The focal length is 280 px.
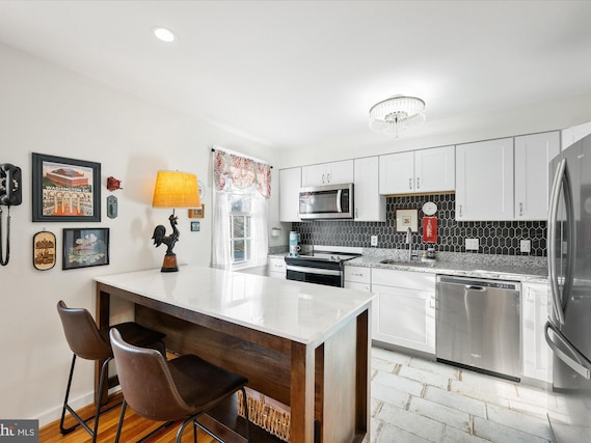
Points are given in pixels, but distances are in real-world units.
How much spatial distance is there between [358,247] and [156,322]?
2539 mm

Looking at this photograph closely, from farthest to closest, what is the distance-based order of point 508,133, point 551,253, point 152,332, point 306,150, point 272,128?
point 306,150 > point 272,128 > point 508,133 > point 152,332 > point 551,253

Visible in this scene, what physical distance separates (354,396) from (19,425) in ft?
6.84

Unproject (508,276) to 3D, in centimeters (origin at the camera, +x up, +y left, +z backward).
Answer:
(-46, -178, -233)

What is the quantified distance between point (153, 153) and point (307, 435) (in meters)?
2.40

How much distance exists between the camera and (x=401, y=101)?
228 centimetres

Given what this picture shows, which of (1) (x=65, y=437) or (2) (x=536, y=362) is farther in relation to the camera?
(2) (x=536, y=362)

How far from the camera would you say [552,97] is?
7.88 ft

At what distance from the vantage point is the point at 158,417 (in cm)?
108

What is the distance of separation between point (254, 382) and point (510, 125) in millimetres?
3098

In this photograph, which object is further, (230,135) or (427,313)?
(230,135)

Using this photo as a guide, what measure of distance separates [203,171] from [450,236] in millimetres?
2802

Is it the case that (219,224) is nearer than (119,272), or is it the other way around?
(119,272)

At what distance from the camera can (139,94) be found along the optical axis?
2397 millimetres

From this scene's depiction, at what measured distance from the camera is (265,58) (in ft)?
6.20

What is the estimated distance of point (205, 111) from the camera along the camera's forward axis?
277cm

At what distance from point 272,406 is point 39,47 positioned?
2.61 metres

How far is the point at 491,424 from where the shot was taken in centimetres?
187

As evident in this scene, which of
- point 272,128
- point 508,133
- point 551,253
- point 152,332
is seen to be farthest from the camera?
point 272,128

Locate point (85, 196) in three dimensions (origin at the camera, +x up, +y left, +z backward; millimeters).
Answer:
(182, 1539, -2081)

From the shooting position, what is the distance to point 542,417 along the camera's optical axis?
6.34ft

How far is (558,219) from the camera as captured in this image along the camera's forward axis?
151 cm

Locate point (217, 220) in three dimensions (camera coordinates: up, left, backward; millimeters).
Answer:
(11, 845, -3062)
